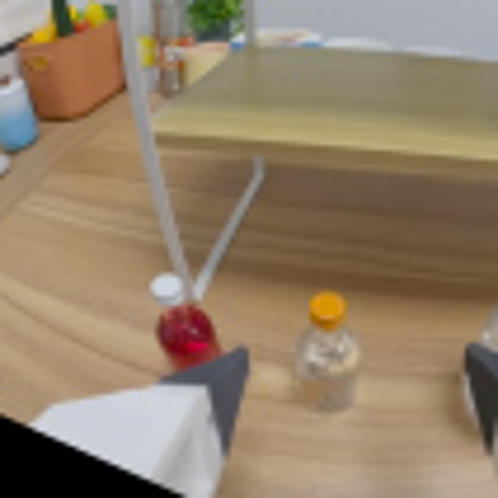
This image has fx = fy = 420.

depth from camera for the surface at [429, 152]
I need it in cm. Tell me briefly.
19.3 centimeters.
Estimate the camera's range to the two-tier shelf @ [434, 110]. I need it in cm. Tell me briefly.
That's 23.0 centimeters.
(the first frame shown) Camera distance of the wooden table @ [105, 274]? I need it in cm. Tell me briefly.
The wooden table @ [105, 274] sits about 38.2 centimeters away.
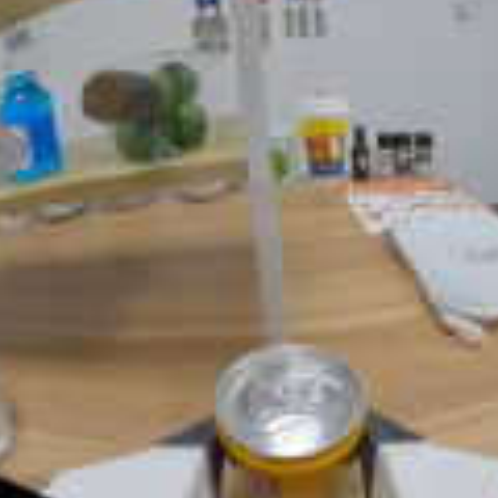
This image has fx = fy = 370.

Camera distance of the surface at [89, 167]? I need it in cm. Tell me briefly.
Somewhere near 19.3 centimeters.
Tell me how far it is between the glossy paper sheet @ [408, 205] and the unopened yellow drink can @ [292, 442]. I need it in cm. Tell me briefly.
I'd say 47.0 centimeters.
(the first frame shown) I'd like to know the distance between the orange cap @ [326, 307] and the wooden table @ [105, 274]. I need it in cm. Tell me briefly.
Looks like 24.9 centimeters.
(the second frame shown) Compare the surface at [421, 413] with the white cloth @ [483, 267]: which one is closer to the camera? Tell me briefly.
Pretty sure it's the surface at [421, 413].
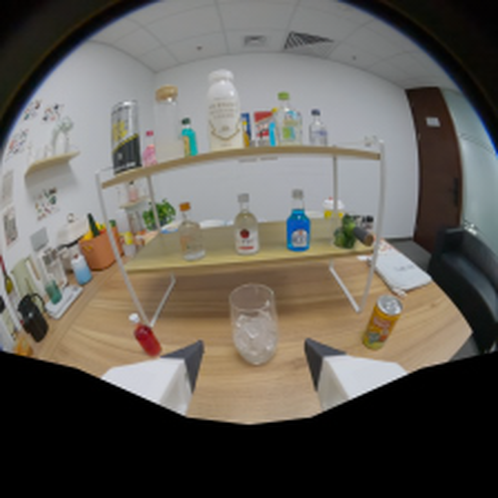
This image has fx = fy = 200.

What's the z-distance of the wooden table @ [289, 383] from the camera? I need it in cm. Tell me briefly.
Depth: 25.2 centimeters.
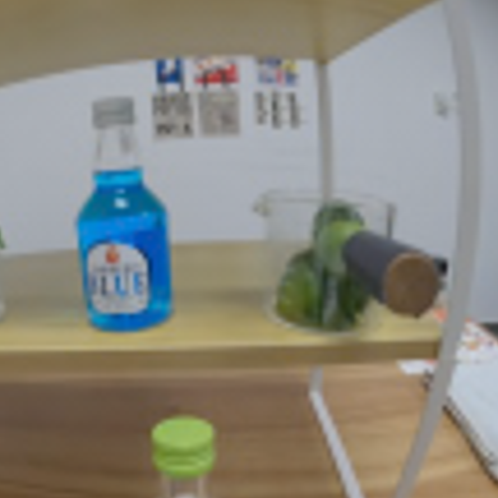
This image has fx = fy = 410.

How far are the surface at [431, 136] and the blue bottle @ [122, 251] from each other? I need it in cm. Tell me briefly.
Straight line: 227.7 centimeters.
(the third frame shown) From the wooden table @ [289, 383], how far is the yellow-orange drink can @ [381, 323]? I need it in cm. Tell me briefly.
~17.8 centimeters
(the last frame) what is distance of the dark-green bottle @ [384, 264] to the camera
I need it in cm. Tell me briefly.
Approximately 11.0 centimeters.
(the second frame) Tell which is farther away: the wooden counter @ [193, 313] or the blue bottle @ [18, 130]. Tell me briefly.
The wooden counter is the more distant one.
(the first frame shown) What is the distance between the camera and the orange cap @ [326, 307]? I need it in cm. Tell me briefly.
About 20.8 centimeters from the camera.
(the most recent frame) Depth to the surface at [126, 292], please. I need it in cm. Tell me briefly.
Close to 15.6 centimeters.
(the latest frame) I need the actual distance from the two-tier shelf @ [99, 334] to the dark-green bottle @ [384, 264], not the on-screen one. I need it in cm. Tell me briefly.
That's roughly 11.8 centimeters.
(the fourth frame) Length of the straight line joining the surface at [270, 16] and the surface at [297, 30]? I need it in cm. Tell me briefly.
I'd say 3.4 centimeters.
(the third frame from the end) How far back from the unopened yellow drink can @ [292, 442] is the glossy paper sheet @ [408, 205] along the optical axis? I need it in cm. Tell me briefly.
It's 39.4 centimeters deeper.
